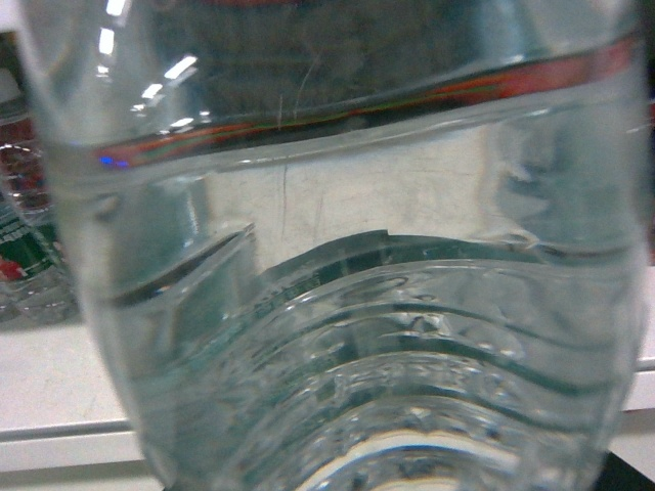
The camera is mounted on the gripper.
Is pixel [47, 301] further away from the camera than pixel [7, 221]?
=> Yes
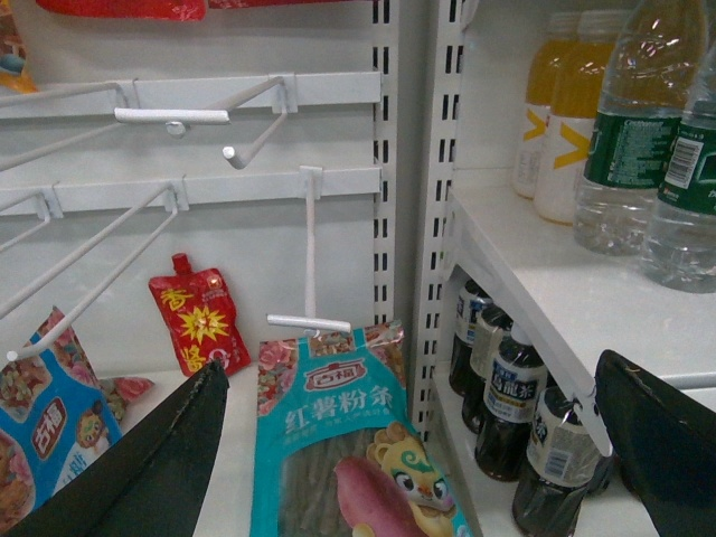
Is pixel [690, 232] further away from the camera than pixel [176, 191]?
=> No
